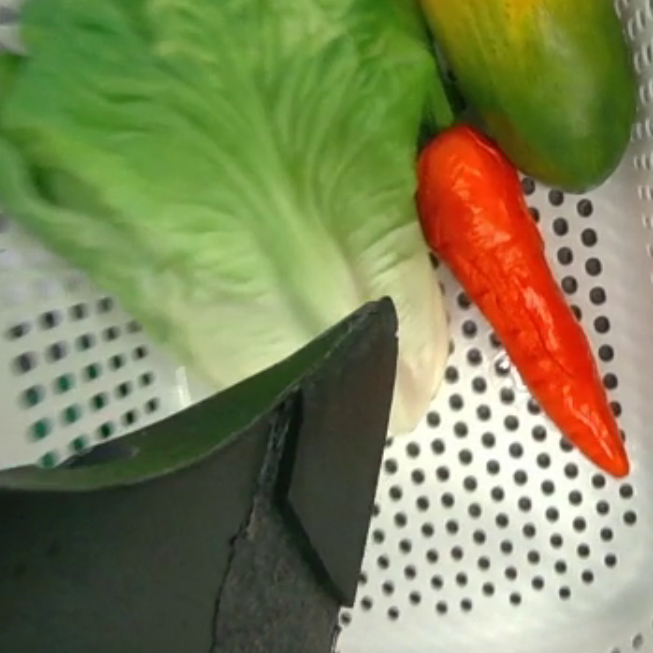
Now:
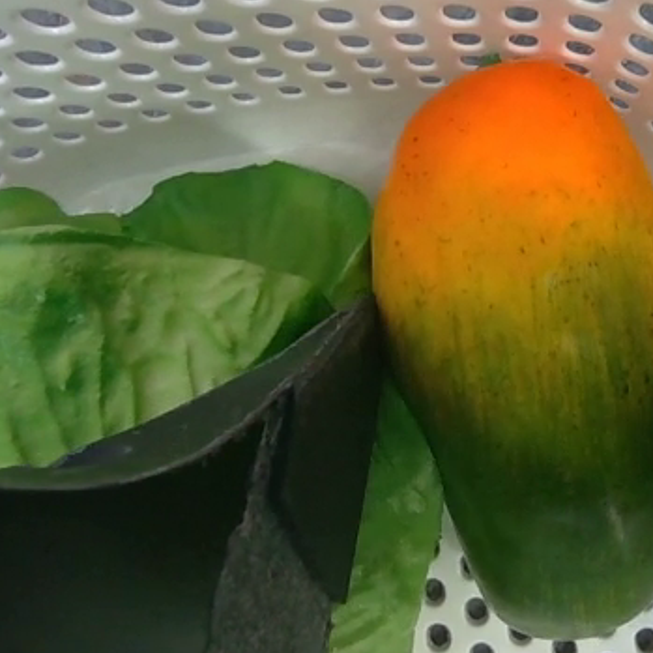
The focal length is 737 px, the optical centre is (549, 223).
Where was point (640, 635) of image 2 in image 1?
[560, 252]
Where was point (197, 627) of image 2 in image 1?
on the gripper
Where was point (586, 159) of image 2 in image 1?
out of view
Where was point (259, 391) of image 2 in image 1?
on the gripper
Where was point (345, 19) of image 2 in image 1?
out of view
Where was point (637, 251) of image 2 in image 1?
out of view
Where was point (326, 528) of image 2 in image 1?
on the gripper
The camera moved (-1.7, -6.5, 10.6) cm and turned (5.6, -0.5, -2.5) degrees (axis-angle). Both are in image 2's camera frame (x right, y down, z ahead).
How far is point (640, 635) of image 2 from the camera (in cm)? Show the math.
Match in image 1: (560, 252)
Lens distortion: small
With the camera's turn undone = (560, 252) rotated by (-5.6, 0.5, 2.5) degrees = (564, 325)
Shift in y = 325 - 635 = -310 px
Pixels from centre = 325 - 223 = 102 px
Depth = (focal length * move down - pixels from centre * move ahead) / shift = (737 * (-6.5) - 102 * 10.6) / (-310) = (-4790.5 - 1081.2) / (-310) = -5871.7 / (-310) = 18.9 cm
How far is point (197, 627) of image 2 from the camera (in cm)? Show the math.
Match in image 1: it moves with the camera, so can't triangulate
Estimated depth ~ 7.1 cm
